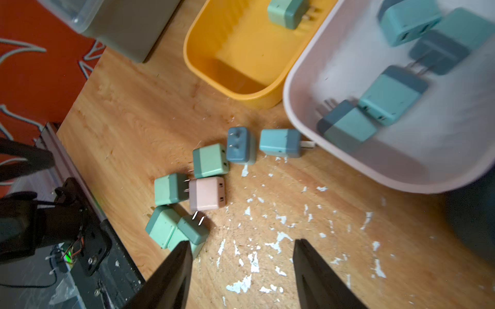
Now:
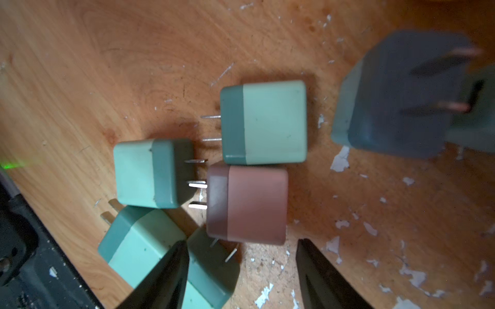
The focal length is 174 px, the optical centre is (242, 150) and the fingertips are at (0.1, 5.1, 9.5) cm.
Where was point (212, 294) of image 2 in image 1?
[192, 237]
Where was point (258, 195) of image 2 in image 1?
[207, 187]
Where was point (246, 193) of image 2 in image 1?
[202, 187]
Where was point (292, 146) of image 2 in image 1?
[216, 166]
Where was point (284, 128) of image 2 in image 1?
[213, 160]
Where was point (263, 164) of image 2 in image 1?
[209, 176]
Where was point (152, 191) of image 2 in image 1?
[169, 194]
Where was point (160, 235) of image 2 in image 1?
[172, 216]
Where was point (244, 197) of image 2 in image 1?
[202, 188]
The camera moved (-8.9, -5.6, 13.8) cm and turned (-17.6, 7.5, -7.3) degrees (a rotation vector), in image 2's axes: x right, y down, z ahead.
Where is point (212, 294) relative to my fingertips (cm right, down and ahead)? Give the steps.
Match in image 1: (192, 237)
Lens distortion: small
With the camera's turn undone = (192, 237) rotated by (17.6, -7.5, 7.3) degrees = (165, 172)
Parallax in y = 172 - 294 = -122 px
Pixels from centre = 172 - 150 = 22 px
Depth = (focal length × move down - pixels from centre × move ahead) / parallax = (174 × (-5.6) - 22 × 13.8) / (-122) = (-974.4 - 303.6) / (-122) = -1278 / (-122) = 10.5 cm
Right of the camera ≈ -1.8 cm
Down from the camera ≈ 8.1 cm
From the fingertips = (right, down, depth) - fingertips = (-1.8, 8.1, 10.5) - (0.1, 5.1, 9.5) = (-1.9, 3.0, 1.0) cm
Between the fingers? no
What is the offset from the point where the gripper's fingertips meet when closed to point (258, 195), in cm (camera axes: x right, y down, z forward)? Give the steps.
Match in image 1: (207, 187)
Lens distortion: small
With the camera's turn undone = (207, 187) rotated by (17.6, -7.5, 7.3) degrees = (182, 127)
Parallax in x = 182 - 258 = -76 px
Pixels from centre = 182 - 242 = -60 px
Depth = (focal length × move right - pixels from centre × move ahead) / parallax = (174 × (-8.9) - (-60) × 13.8) / (-76) = (-1548.6 - (-828)) / (-76) = -720.6 / (-76) = 9.5 cm
Right of the camera ≈ 0.9 cm
Down from the camera ≈ 2.3 cm
From the fingertips = (right, down, depth) - fingertips = (0.9, 2.3, 9.5) - (0.1, 5.1, 9.5) = (0.8, -2.8, 0.0) cm
Between the fingers? no
